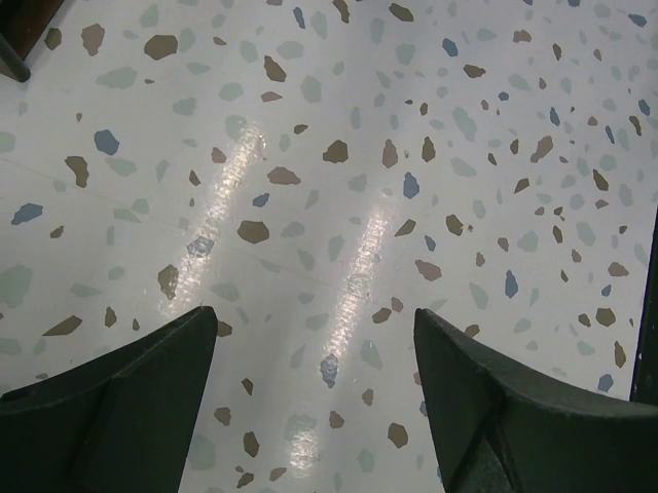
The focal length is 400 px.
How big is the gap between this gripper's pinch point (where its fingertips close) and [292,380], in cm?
10.8

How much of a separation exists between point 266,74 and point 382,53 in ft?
0.292

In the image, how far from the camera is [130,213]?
23.0 cm

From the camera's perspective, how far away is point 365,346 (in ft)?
0.837

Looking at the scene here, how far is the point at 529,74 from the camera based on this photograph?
327 millimetres

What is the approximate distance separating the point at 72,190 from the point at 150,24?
0.116 metres

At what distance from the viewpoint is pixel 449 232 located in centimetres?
28.4

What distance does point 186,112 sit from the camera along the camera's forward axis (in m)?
0.247

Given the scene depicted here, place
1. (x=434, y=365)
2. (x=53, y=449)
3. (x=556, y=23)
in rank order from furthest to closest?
(x=556, y=23)
(x=434, y=365)
(x=53, y=449)

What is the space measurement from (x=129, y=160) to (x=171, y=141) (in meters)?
0.027

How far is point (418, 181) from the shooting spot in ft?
0.931

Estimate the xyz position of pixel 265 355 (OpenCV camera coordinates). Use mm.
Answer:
(-42, 63, 238)

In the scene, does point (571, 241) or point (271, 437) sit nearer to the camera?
point (271, 437)

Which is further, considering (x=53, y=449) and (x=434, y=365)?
(x=434, y=365)

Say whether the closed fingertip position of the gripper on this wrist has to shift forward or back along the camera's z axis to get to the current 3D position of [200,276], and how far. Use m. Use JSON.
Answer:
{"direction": "forward", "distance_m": 0.087}

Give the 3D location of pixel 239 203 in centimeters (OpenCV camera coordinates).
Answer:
(-6.0, -2.8, 24.7)

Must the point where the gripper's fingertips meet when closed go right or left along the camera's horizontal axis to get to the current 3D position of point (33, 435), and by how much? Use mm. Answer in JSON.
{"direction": "left", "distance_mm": 35}

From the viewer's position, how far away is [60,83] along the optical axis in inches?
9.04

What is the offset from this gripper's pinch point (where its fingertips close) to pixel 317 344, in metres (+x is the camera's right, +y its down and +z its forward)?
(-0.003, 0.034, 0.099)

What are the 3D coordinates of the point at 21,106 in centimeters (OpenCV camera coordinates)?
(-17.7, -8.1, 22.3)

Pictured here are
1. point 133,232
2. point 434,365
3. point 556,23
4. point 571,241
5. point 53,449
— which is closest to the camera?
point 53,449

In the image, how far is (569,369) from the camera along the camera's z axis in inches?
11.54

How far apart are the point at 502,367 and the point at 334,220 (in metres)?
0.183

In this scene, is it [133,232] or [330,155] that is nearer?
[133,232]

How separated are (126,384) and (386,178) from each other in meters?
0.224

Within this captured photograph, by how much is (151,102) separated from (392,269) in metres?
0.184

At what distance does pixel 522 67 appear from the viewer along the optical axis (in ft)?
1.071
